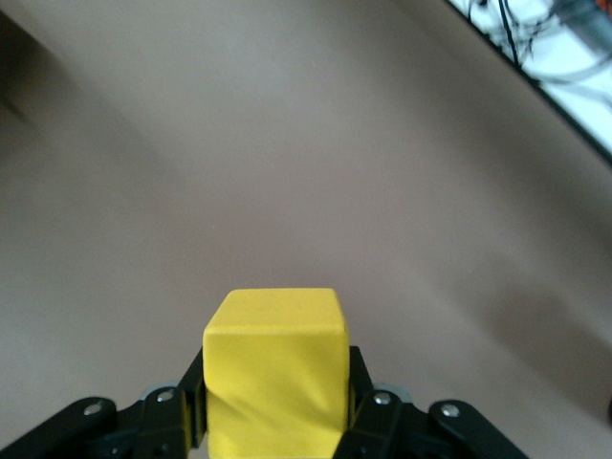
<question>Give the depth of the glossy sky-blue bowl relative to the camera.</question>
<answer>I can't tell, because I don't see any glossy sky-blue bowl.</answer>
